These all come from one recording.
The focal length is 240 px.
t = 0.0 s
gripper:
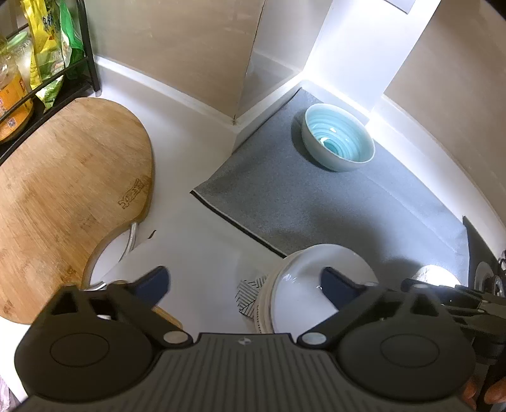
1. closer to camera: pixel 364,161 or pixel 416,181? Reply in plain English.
Of the two, pixel 364,161 and pixel 416,181, the one nearest the camera is pixel 364,161.
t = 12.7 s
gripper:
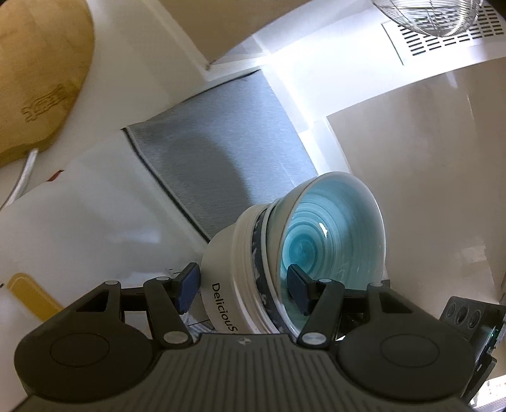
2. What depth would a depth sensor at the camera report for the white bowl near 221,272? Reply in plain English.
In camera coordinates, the white bowl near 221,272 has a depth of 5.0 in.
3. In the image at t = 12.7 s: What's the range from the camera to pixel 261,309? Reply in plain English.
The distance between the lens and pixel 261,309 is 4.4 in.
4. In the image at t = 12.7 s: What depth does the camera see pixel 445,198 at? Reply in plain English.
The depth of pixel 445,198 is 19.5 in.
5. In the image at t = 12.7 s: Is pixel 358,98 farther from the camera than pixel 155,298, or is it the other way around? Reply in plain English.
Seen from the camera, of pixel 358,98 and pixel 155,298 the further one is pixel 358,98.
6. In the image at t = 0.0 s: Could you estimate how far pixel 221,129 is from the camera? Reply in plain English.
The depth of pixel 221,129 is 10.6 in.
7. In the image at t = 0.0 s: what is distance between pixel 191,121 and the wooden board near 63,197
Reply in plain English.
The real-world distance between pixel 191,121 and the wooden board near 63,197 is approximately 7.4 in.
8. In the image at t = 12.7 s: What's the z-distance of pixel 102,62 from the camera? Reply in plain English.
Pixel 102,62 has a depth from the camera of 5.7 in.
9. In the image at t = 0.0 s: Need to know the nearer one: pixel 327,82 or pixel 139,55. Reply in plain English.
Of the two, pixel 327,82 and pixel 139,55, the one nearest the camera is pixel 139,55.
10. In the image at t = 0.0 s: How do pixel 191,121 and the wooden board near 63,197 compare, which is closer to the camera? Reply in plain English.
Comparing pixel 191,121 and the wooden board near 63,197, the smaller distance from the camera belongs to the wooden board near 63,197.
